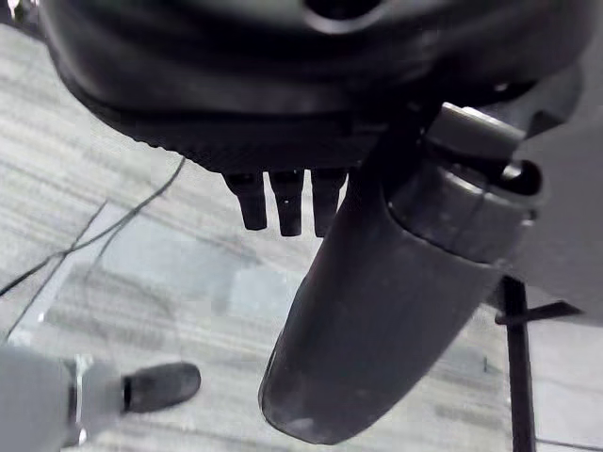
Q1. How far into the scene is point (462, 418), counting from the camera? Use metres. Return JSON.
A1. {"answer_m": 0.760}

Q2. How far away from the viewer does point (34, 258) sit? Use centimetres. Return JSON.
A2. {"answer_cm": 53.2}

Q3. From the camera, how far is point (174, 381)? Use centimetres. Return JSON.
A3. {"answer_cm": 48.5}

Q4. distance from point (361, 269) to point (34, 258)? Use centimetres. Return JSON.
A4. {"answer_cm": 72.0}

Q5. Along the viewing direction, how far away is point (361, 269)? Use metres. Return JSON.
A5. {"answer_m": 0.064}

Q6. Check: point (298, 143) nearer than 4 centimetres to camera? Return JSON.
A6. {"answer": false}

